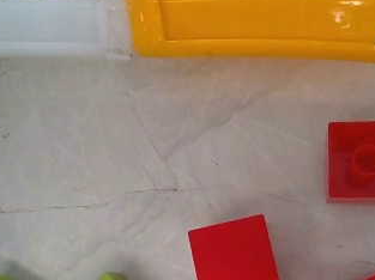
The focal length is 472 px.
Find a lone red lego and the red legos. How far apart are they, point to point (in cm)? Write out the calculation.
Lone red lego: pixel (370, 160), depth ≈ 19.1 cm
Red legos: pixel (236, 269), depth ≈ 18.6 cm
Gap in the image plane ≈ 7.1 cm
Depth gap = 19.1 - 18.6 = 0.5 cm
Straight-line distance = sqrt(gap in the image plane^2 + depth gap^2) = sqrt(7.1^2 + 0.5^2) = 7.1 cm
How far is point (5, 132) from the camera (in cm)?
26.1
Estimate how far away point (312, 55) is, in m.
0.195
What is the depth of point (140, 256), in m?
0.230
